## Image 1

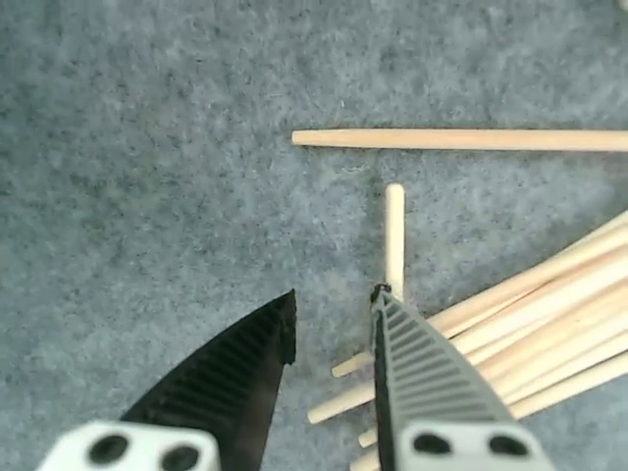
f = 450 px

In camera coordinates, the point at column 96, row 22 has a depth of 5.4 inches.
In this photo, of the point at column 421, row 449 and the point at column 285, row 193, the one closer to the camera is the point at column 421, row 449.
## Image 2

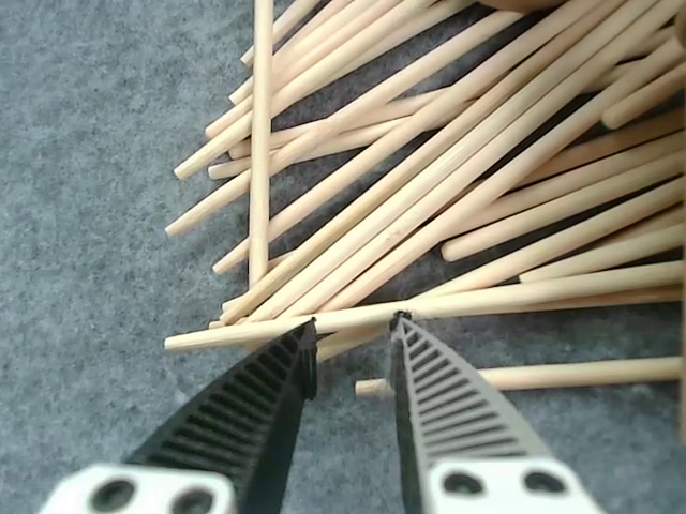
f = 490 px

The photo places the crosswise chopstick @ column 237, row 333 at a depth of 5.3 inches.
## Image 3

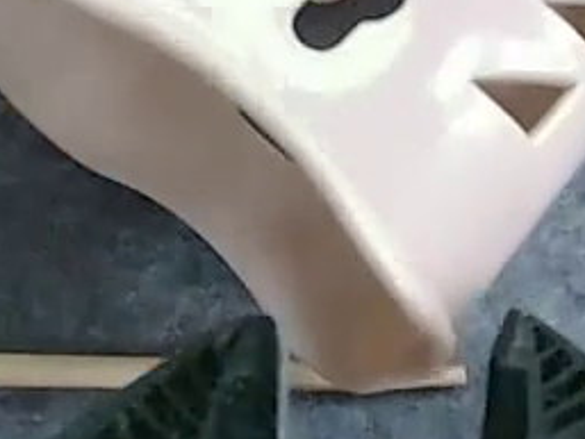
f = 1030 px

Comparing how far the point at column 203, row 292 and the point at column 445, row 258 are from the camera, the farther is the point at column 203, row 292.
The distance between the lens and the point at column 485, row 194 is 5.1 inches.
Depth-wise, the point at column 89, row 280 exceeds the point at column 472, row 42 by 2.4 inches.
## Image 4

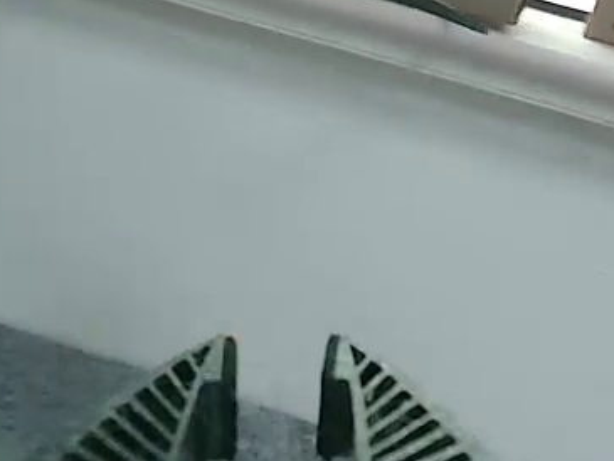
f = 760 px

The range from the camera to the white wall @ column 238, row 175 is 18.0 inches.
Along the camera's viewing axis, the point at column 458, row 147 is 16.7 inches out.
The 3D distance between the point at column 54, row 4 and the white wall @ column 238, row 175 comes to 5.6 inches.
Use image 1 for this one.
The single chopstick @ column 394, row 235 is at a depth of 5.7 inches.
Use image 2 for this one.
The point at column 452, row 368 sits 4.0 inches from the camera.
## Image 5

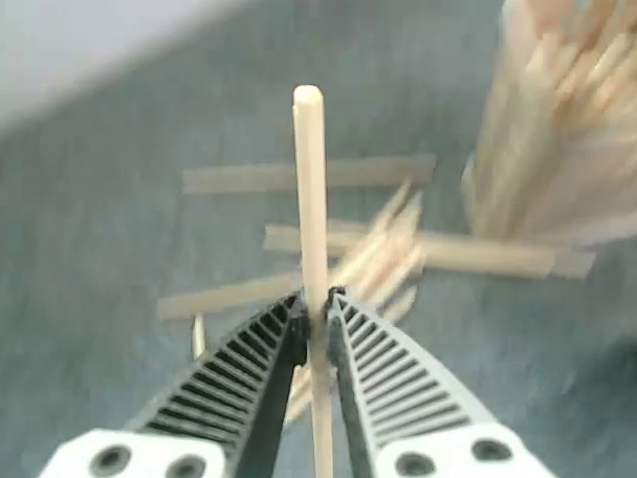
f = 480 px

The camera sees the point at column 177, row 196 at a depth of 13.4 inches.
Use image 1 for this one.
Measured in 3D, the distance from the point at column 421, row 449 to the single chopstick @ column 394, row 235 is 3.1 inches.
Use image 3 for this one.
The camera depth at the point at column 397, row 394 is 7.6 inches.
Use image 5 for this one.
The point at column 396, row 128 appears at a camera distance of 13.5 inches.
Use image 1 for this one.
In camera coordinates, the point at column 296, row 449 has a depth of 7.0 inches.
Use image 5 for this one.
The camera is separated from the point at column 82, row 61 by 15.3 inches.
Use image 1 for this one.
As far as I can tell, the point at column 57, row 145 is 6.0 inches from the camera.
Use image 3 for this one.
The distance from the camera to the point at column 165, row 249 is 7.6 inches.
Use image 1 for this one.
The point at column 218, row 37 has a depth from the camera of 5.4 inches.
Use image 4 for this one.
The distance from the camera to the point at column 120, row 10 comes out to 16.3 inches.
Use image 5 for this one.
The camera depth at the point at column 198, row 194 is 13.4 inches.
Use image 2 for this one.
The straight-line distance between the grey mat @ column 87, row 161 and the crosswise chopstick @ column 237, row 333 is 3.3 inches.
